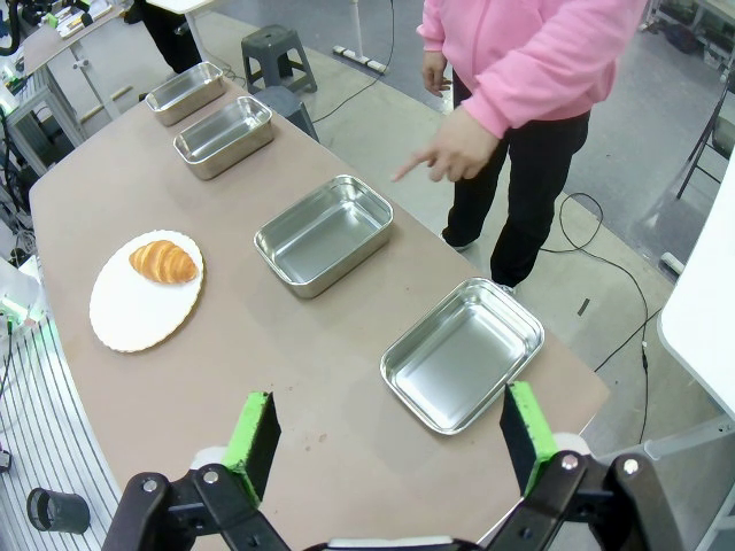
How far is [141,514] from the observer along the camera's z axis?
7.6 centimetres

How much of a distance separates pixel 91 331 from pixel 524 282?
1.455 metres

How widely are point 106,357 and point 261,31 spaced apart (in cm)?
217.2

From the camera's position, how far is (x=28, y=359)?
729 mm

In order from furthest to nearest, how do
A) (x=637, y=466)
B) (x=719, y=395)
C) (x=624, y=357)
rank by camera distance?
(x=624, y=357) → (x=719, y=395) → (x=637, y=466)

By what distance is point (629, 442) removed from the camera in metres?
1.198

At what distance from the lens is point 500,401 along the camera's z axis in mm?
486

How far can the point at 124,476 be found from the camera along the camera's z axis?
465 mm

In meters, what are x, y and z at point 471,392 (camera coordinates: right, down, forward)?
(0.129, 0.135, 0.494)

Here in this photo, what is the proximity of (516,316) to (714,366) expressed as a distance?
1.202ft

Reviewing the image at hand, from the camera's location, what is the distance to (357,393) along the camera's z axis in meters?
0.509

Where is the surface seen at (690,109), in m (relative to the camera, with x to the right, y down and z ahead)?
(2.207, -1.193, 2.028)

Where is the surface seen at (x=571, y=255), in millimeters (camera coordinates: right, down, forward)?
(851, -120, 1593)

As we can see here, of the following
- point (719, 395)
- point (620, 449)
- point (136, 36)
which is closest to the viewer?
point (719, 395)

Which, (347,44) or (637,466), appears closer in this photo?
(637,466)

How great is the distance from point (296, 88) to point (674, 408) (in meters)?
2.574

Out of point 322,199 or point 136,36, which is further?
point 136,36

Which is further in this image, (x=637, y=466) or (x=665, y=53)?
(x=665, y=53)

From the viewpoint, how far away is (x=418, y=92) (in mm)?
2252

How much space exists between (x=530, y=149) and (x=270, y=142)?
23.75 inches

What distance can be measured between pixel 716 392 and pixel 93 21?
229.0 centimetres

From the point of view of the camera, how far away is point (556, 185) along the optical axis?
1013 mm

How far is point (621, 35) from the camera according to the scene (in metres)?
0.433
